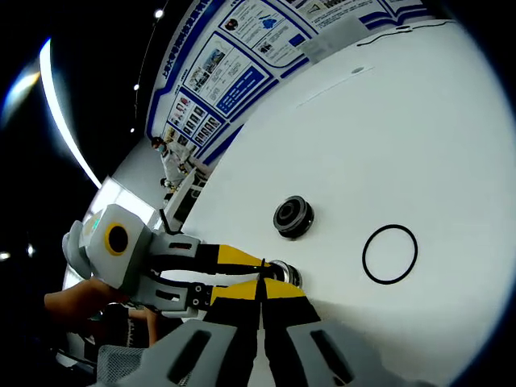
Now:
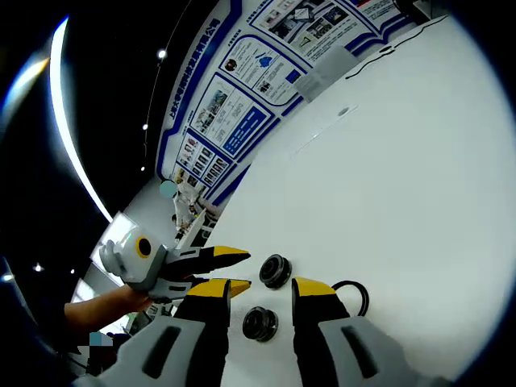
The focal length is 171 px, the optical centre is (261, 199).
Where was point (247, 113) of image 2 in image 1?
[244, 72]
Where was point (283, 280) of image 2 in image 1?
[304, 228]
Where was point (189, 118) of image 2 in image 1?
[182, 77]
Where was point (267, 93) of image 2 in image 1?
[267, 54]
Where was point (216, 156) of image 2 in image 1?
[208, 114]
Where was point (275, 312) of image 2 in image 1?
[298, 269]
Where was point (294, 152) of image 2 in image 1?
[301, 104]
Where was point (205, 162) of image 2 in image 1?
[196, 121]
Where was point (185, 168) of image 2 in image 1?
[176, 128]
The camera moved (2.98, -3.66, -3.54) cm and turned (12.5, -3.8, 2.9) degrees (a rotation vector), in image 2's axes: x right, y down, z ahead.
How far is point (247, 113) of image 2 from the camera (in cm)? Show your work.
Same point in image 1: (244, 72)
Lens distortion: too large to triangulate
Estimated depth ≈ 222.9 cm
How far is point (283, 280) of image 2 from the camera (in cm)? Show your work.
Same point in image 1: (304, 228)
Lens distortion: too large to triangulate
Estimated depth ≈ 18.7 cm
